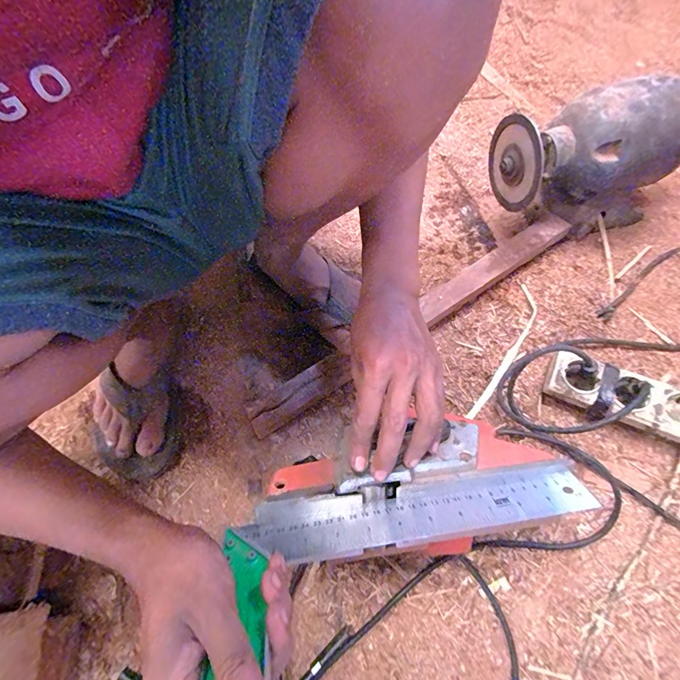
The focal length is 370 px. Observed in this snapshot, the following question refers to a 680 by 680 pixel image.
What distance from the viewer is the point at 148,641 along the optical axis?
21.8 centimetres

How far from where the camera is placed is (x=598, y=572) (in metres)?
0.408

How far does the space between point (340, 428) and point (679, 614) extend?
41.2cm

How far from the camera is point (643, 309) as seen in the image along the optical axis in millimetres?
564

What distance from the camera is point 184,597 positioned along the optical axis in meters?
0.226

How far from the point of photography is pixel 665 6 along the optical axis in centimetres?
107.1

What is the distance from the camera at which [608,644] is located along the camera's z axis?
38.2cm

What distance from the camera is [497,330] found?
54.3 centimetres

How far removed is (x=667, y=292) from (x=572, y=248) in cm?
14.8

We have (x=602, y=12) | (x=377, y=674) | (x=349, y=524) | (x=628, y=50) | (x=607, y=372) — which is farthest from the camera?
(x=602, y=12)

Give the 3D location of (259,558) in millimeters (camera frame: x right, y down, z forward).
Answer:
(-63, 169, 291)

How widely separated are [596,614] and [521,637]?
0.265 feet

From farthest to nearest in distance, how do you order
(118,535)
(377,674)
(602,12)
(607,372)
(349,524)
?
(602,12), (607,372), (377,674), (349,524), (118,535)

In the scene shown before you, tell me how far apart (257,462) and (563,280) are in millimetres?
525

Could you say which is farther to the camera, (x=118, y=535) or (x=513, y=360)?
(x=513, y=360)

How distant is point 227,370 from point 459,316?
35.4 cm

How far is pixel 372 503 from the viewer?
0.327 metres

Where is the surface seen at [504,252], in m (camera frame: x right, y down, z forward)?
(0.254, -0.135, 0.578)

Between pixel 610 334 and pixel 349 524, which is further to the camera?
pixel 610 334

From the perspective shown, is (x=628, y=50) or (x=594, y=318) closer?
(x=594, y=318)

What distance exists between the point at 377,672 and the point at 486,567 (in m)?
0.156

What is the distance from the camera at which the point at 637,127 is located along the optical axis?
475 mm

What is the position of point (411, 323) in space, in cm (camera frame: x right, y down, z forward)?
(6.5, -1.5, 34.0)
